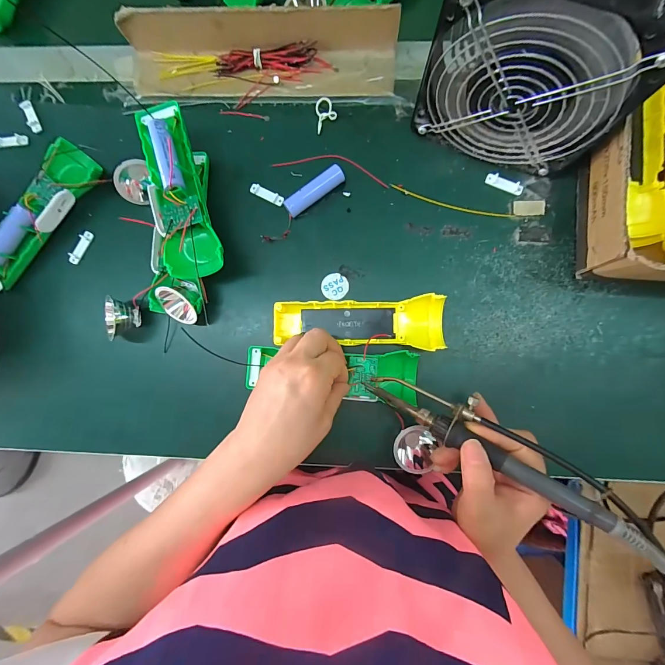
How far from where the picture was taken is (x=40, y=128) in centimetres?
37.6

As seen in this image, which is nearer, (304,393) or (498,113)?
(304,393)

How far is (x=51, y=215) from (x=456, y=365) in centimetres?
43.8

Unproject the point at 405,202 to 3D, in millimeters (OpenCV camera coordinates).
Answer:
(75, -134, 340)

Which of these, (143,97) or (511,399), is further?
(143,97)

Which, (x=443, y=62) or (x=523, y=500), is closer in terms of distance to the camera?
(x=523, y=500)

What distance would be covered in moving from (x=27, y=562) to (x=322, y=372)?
2.302 feet

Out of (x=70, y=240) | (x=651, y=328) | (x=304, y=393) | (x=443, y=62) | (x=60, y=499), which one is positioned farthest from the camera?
(x=60, y=499)

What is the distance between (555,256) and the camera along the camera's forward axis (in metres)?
0.329

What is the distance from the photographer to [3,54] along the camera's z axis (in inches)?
15.95

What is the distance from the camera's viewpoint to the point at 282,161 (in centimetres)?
35.1

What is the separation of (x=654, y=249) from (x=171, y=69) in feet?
1.694

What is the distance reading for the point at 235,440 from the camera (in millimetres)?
234

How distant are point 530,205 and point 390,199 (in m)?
0.139

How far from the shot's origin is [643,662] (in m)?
0.474

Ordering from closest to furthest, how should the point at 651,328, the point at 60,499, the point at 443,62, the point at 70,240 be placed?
the point at 443,62
the point at 651,328
the point at 70,240
the point at 60,499

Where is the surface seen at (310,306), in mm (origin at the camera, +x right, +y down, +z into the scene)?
(-22, -26, 322)

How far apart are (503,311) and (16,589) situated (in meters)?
0.826

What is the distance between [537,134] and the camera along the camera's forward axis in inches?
10.97

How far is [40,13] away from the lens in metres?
0.407

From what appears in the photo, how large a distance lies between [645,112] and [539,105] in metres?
0.131

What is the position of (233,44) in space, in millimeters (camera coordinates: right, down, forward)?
(-103, -300, 343)

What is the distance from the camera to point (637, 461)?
0.320m
